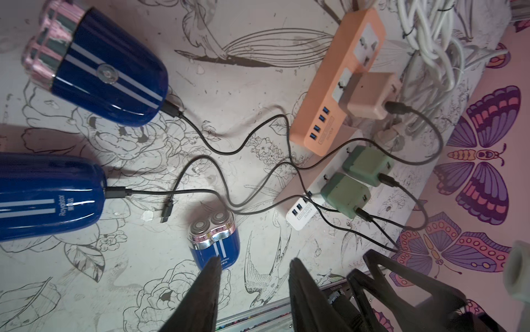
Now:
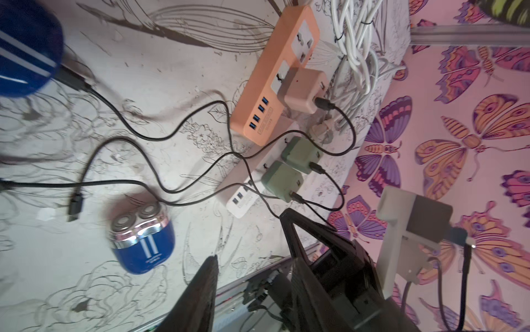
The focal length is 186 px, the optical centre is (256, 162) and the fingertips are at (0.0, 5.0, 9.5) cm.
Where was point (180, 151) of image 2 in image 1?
[245, 163]
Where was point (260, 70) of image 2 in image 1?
[320, 80]
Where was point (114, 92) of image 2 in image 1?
[196, 115]
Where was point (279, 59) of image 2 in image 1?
[341, 67]
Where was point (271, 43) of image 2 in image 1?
[330, 52]
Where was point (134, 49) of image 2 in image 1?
[212, 78]
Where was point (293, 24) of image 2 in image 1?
[355, 30]
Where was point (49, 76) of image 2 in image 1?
[157, 108]
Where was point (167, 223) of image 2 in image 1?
[234, 230]
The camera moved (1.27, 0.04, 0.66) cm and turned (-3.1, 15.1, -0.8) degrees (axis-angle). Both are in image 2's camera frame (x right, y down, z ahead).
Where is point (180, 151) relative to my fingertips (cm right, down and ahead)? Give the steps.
In image 1: (245, 163)
Lens distortion: small
Corrected for the turn = (245, 163) rotated by (3.1, -15.1, 0.8) degrees = (194, 152)
Disparity in x = 194 - 180 = 14 px
Pixels from centre = 194 - 256 = -62 px
Depth = (focal length * move right - pixels from centre * move ahead) / disparity = (186 * 1.27 - (-62) * 0.66) / 14 = (236.22 - (-40.92)) / 14 = 277.14 / 14 = 19.8 cm
Right of the camera = (x - centre x) * depth / focal length = (180 - 256) * 19.8 / 186 = -8.1 cm
Down from the camera = (y - centre y) * depth / focal length = (151 - 162) * 19.8 / 186 = -1.2 cm
Offset = (right, down, depth) - fingertips = (-8.1, -1.2, 19.8) - (0.0, 5.0, 9.5) = (-8.1, -6.2, 10.3) cm
If I closed now, would that point be between the fingertips? no
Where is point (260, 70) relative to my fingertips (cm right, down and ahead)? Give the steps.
In image 1: (320, 80)
Lens distortion: small, but non-square pixels can throw off triangulation
Depth by eye: about 22.5 cm
Right of the camera: about 0.6 cm
Down from the camera: about -10.5 cm
Offset = (right, down, depth) - fingertips = (0.6, -10.5, 22.5) - (0.0, 5.0, 9.5) = (0.6, -15.5, 13.0) cm
If I closed now, would that point be between the fingertips? no
